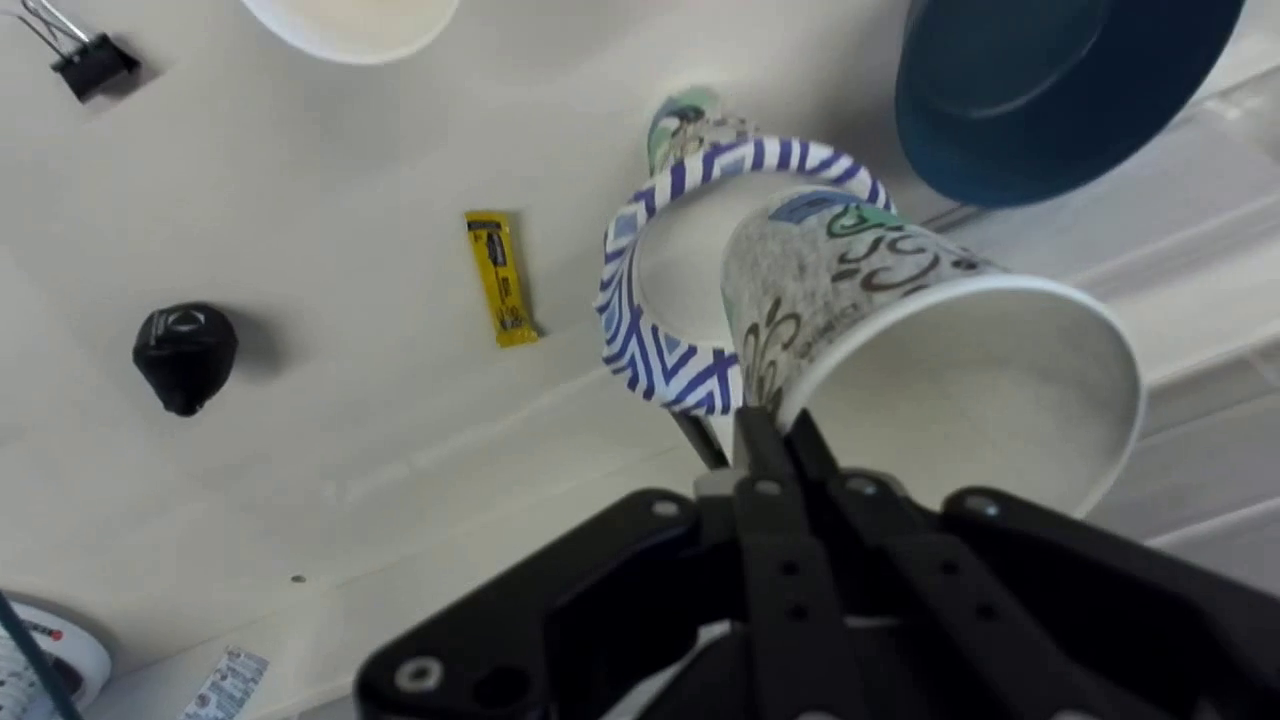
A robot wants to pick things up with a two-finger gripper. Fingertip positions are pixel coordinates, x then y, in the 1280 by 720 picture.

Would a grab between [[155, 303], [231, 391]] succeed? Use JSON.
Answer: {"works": true}

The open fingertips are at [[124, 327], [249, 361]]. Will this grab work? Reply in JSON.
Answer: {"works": true}

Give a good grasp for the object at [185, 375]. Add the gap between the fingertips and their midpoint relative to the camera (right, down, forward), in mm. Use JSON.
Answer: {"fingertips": [[121, 326], [251, 369]], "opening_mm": 76, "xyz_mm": [-294, -12, 473]}

